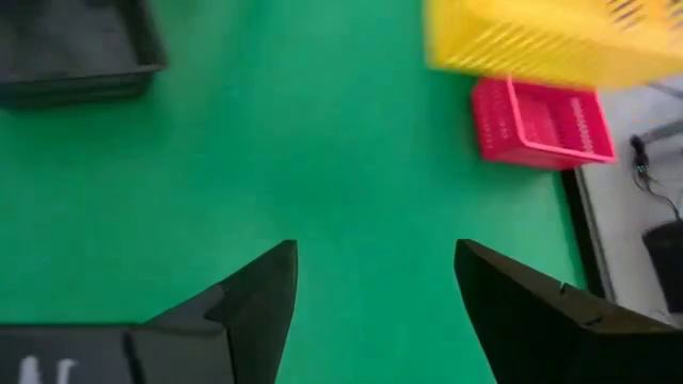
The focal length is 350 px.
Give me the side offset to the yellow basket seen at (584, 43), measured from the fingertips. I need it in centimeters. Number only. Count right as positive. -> 8.7
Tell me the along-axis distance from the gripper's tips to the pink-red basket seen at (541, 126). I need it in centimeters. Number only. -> 33.6
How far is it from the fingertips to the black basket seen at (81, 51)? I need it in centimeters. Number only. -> 26.6
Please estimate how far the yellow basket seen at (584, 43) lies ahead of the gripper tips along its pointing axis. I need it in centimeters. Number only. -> 5.5
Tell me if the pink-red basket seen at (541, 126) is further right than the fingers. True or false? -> true
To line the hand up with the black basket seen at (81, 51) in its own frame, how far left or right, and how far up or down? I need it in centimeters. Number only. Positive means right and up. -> -19.7, 6.5
